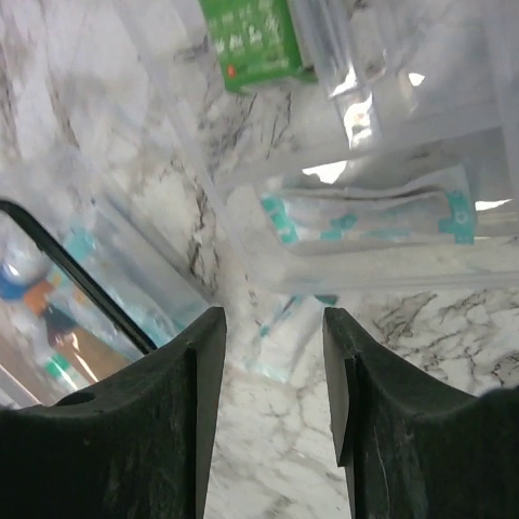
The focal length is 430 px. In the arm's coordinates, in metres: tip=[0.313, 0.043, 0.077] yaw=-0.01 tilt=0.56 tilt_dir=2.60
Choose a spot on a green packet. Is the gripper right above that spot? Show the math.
Green packet: pixel (260, 49)
Going straight down, the gripper lands at: (342, 232)
Error right in the image ~ -0.024 m
Error up in the image ~ 0.078 m
Image right, in the arm's axes = (cos(yaw), sin(yaw)) = (cos(-0.01), sin(-0.01)) = (1.000, -0.010)
Image up, in the arm's axes = (-sin(yaw), cos(yaw)) = (0.010, 1.000)
Move = error right * image right + error up * image up = -0.024 * (1.000, -0.010) + 0.078 * (0.010, 1.000) = (-0.023, 0.078) m
Target = tip + move = (0.313, 0.043) + (-0.023, 0.078) = (0.290, 0.121) m
Distance to move = sqrt((-0.023)**2 + 0.078**2) = 0.081 m
Lined up (within 0.02 m)? 0.081 >= 0.02, so no
